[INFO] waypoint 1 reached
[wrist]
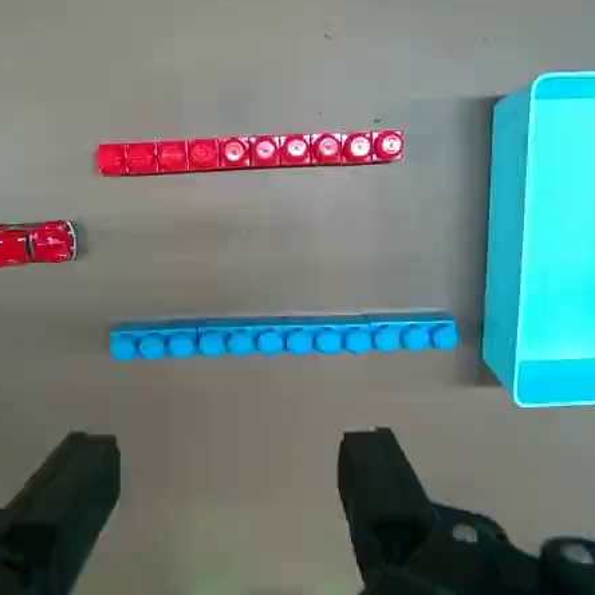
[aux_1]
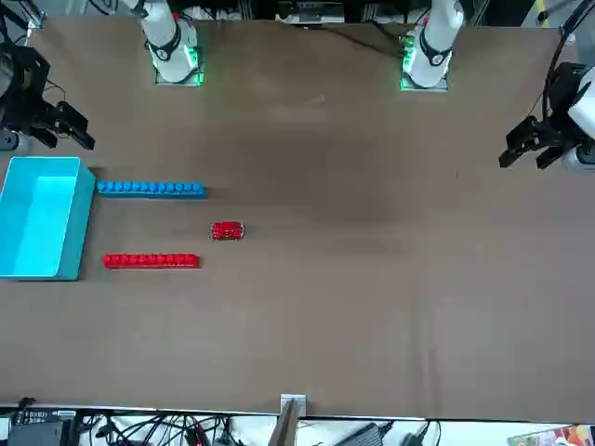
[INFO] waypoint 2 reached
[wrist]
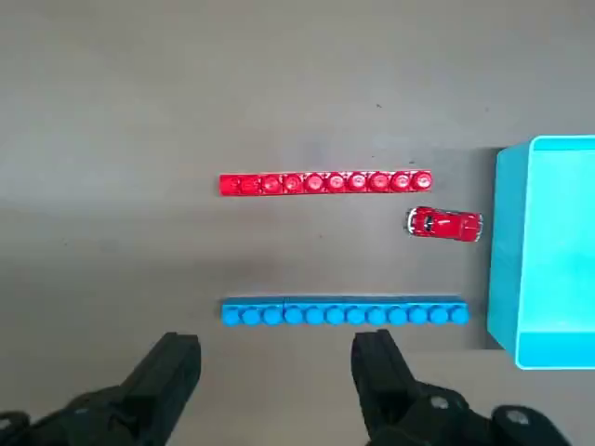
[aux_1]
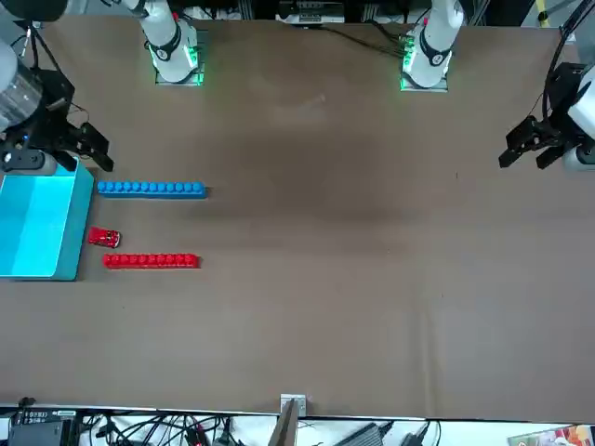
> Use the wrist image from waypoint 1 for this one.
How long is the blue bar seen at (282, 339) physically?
The actual length of the blue bar seen at (282, 339) is close to 380 mm.
